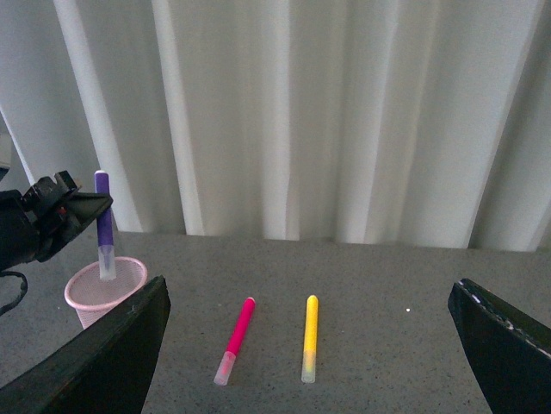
How should I move, left or right, to get my gripper in line with the purple pen at x=106, y=250? Format: JSON
Answer: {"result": "left"}
